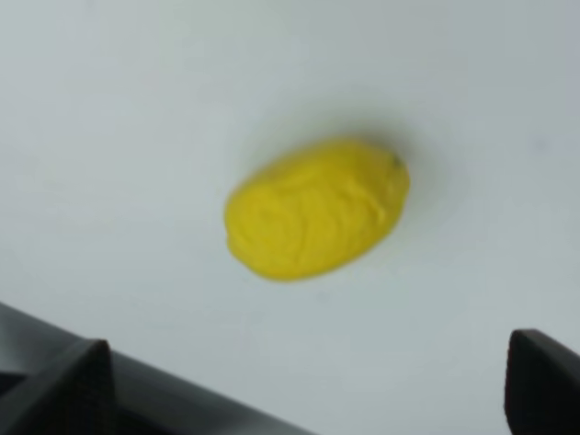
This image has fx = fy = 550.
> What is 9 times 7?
It is 63
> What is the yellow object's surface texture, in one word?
Wrinkled
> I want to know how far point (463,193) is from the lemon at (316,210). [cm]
9.2 centimetres
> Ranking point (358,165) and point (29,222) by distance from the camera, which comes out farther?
Point (29,222)
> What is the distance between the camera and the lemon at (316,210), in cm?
21.5 centimetres
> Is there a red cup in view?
No, there is no red cup in view.
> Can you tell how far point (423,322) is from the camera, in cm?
29.2 centimetres
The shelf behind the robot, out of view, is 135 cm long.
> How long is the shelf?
The shelf is 135 cm long.
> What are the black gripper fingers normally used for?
Grasping and holding objects
